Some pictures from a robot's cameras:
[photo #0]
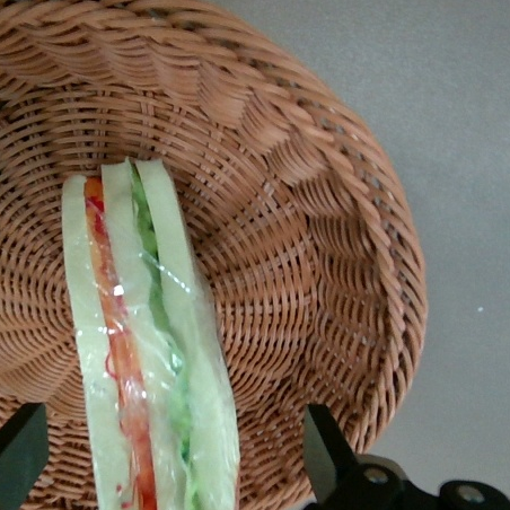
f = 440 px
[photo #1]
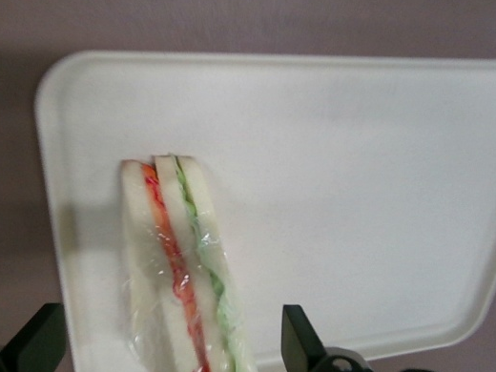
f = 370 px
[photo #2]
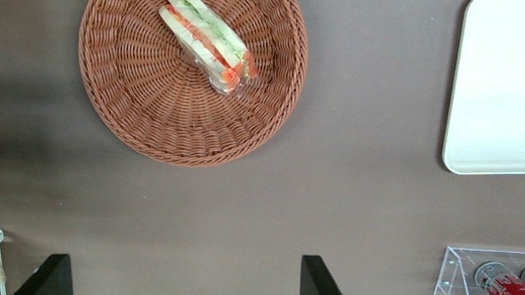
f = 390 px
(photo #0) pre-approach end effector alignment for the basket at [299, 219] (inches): 2.2 right, then 2.7 up
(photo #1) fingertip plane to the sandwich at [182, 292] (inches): 1.4
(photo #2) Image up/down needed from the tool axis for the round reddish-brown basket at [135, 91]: up
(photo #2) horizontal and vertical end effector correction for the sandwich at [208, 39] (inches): 0.1 right, then 4.5 up
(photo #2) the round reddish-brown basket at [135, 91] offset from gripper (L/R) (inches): 4.1 left
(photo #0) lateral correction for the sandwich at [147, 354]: left
